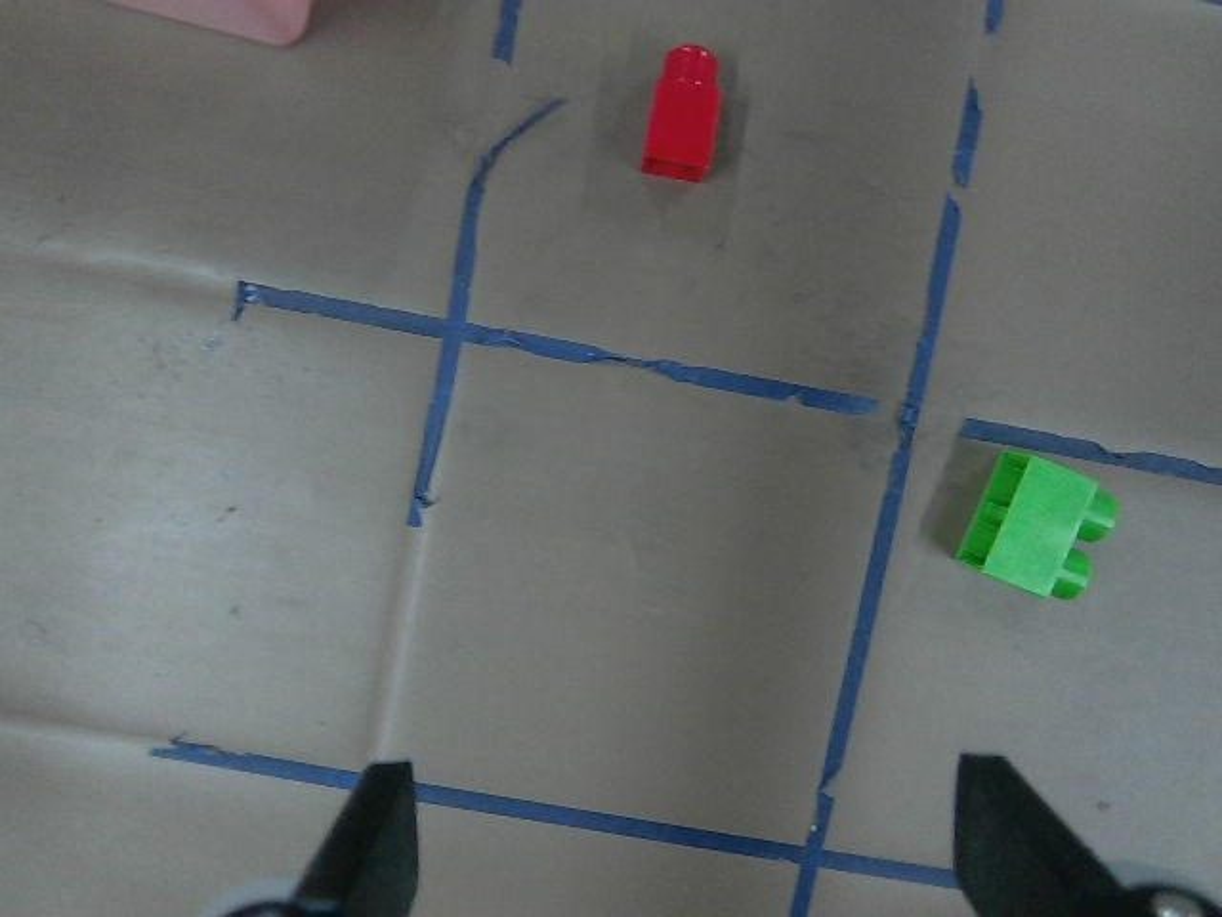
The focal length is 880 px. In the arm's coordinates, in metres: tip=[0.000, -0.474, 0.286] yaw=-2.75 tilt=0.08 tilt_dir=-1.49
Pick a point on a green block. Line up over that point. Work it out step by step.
Green block: at (1037, 507)
Where the gripper would land: (626, 560)
Offset right in the picture ≈ 0.201 m
Offset up in the picture ≈ 0.027 m
Picture right, in the arm's axes = (cos(yaw), sin(yaw)) = (cos(-2.75), sin(-2.75)) = (-0.924, -0.382)
Picture up, in the arm's axes = (-sin(yaw), cos(yaw)) = (0.382, -0.924)
Move = offset right · picture right + offset up · picture up = 0.201 · (-0.924, -0.382) + 0.027 · (0.382, -0.924) = (-0.175, -0.102) m
Target = tip + move = (0.000, -0.474) + (-0.175, -0.102) = (-0.175, -0.576) m
Distance to move = √((-0.175)² + (-0.102)²) = 0.203 m
Lined up to begin with (within 0.02 m)? 0.203 ≥ 0.02, so no
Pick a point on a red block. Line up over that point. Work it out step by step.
Red block: at (684, 115)
Where the gripper would land: (626, 560)
Offset right in the picture ≈ 0.028 m
Offset up in the picture ≈ 0.215 m
Picture right, in the arm's axes = (cos(yaw), sin(yaw)) = (cos(-2.75), sin(-2.75)) = (-0.924, -0.382)
Picture up, in the arm's axes = (-sin(yaw), cos(yaw)) = (0.382, -0.924)
Move = offset right · picture right + offset up · picture up = 0.028 · (-0.924, -0.382) + 0.215 · (0.382, -0.924) = (0.056, -0.209) m
Target = tip + move = (0.000, -0.474) + (0.056, -0.209) = (0.056, -0.683) m
Distance to move = √(0.056² + (-0.209)²) = 0.216 m
Lined up to begin with (within 0.02 m)? 0.216 ≥ 0.02, so no
